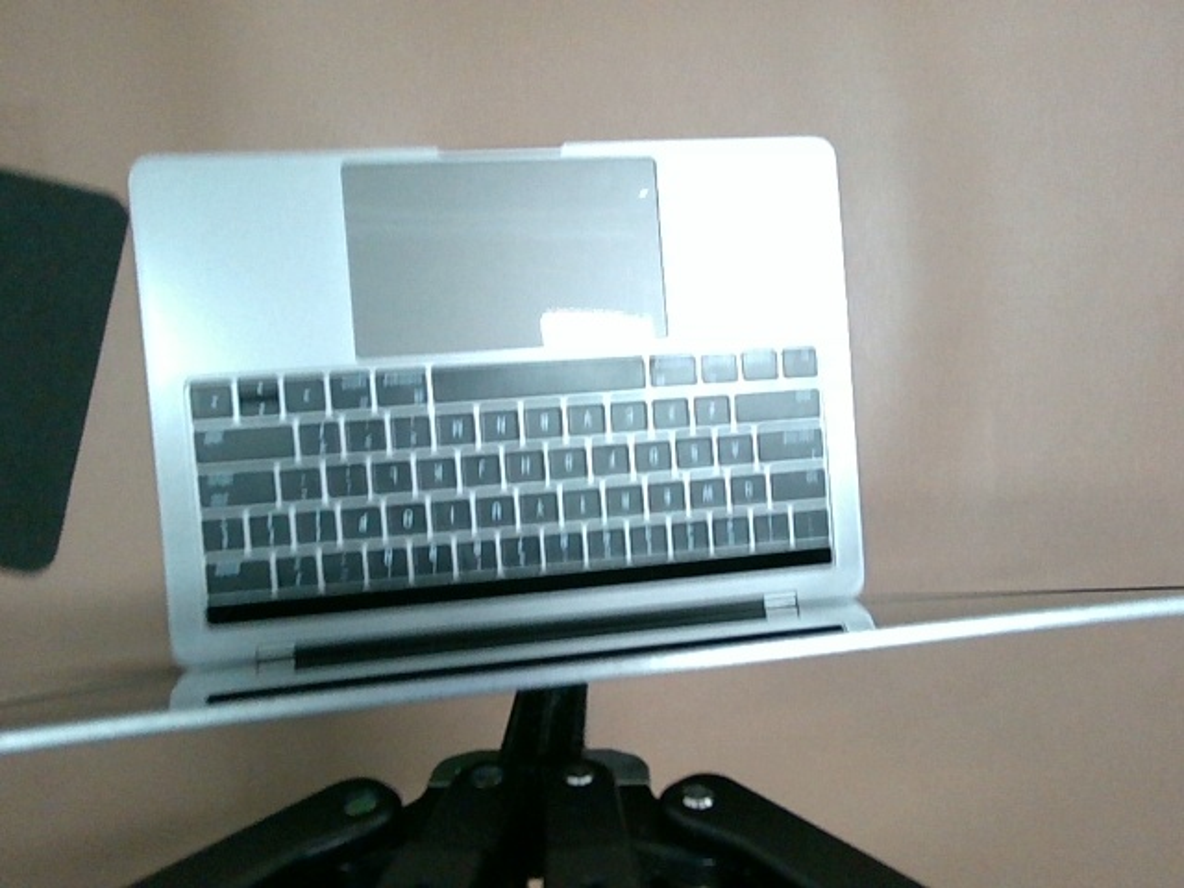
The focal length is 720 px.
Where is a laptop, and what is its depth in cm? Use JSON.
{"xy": [494, 406], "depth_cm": 30.9}
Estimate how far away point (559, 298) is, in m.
0.313
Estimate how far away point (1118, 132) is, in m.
0.348
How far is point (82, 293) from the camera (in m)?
0.295
